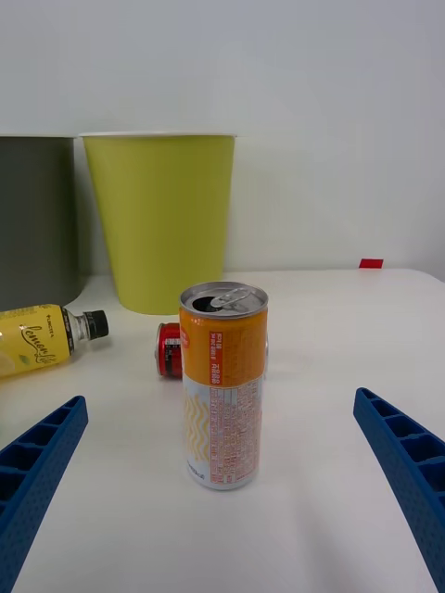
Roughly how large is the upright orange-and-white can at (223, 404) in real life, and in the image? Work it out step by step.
Physical span ≈ 13.9 cm
Edges: (223, 282), (223, 489)
Span in the image = 489 − 282 = 207 px
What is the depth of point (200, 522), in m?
0.226
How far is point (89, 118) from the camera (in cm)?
54.9
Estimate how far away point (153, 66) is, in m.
0.527
